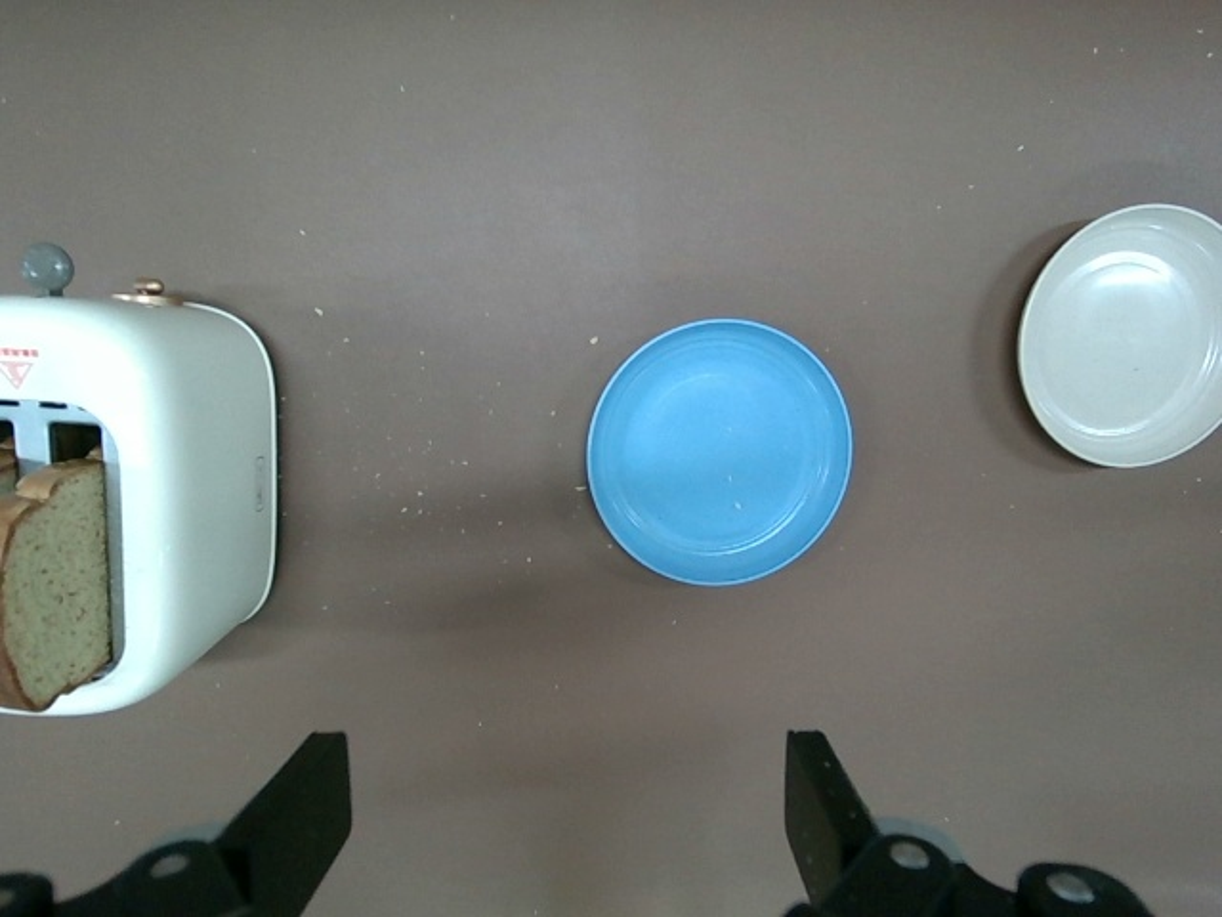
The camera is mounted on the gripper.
So how far is the blue plate at column 718, row 449 from the bread slice at column 52, row 524?
a) 4.0 centimeters
b) 8.6 centimeters
c) 40.7 centimeters
d) 18.8 centimeters
c
Give your best guess for how wide the blue plate is.
a) 19.7 centimeters
b) 40.2 centimeters
a
Between the blue plate and the white toaster, which is nearer the lens?
a) the white toaster
b) the blue plate
a
How far away does the bread slice at column 52, row 524 sit from the point where this was shot?
a) 34.1 centimeters
b) 19.1 centimeters
a
